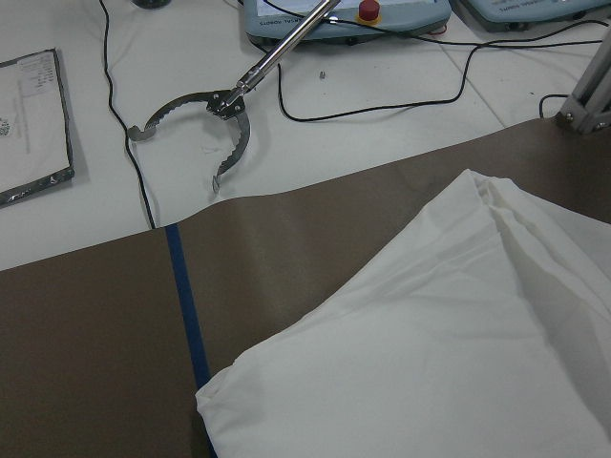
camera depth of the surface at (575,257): 34.1 cm
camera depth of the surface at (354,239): 35.5 cm
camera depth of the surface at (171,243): 35.4 cm
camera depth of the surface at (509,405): 28.5 cm
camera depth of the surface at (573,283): 32.9 cm
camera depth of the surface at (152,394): 29.5 cm
